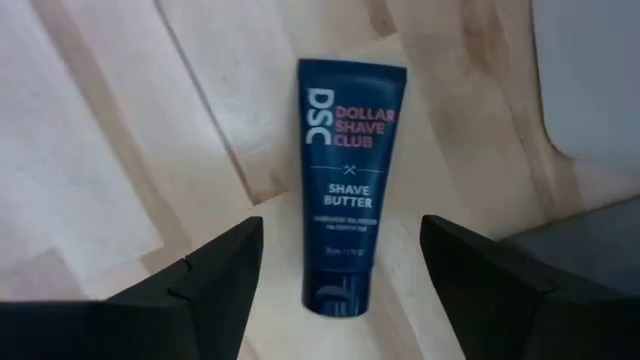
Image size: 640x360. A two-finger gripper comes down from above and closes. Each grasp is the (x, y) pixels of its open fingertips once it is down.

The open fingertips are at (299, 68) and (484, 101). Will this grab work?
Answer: No

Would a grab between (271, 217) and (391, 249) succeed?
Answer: Yes

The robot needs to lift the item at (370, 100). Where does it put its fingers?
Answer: [[274, 180], [407, 186]]

